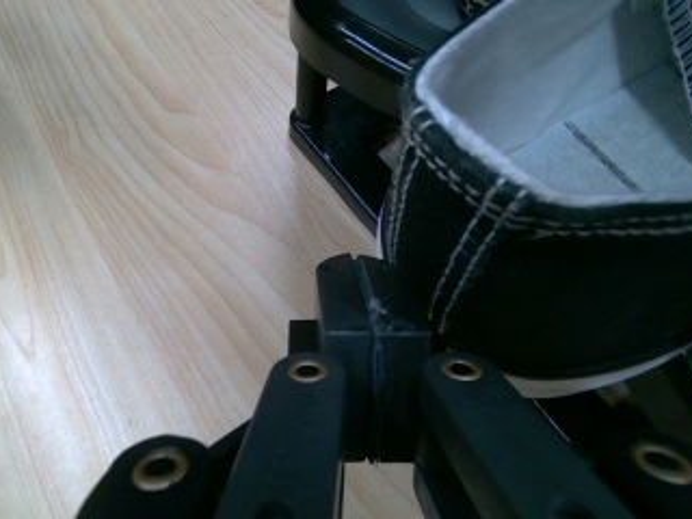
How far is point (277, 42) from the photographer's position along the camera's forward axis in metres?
0.318

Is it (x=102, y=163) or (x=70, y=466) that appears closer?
(x=70, y=466)

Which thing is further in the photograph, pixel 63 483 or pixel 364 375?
pixel 63 483

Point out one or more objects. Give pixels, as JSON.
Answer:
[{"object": "sneaker", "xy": [571, 249]}]

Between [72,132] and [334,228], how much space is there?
168 millimetres

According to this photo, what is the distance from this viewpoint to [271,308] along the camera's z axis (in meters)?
0.233

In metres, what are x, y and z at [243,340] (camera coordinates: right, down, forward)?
(-0.050, 0.039, 0.224)

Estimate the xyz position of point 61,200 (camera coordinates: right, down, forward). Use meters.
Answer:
(-0.157, -0.033, 0.249)

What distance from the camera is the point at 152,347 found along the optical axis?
0.218 m

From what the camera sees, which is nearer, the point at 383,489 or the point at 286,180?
the point at 383,489

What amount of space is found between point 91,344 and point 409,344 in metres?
0.190

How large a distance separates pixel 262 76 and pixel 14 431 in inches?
9.45

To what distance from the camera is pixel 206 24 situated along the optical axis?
32.0 cm

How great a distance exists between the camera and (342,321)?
0.084 metres

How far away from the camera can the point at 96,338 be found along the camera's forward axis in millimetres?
217

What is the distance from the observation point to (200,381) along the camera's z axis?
8.40 inches

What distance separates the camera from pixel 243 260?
0.243 metres

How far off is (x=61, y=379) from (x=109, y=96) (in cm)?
17.6
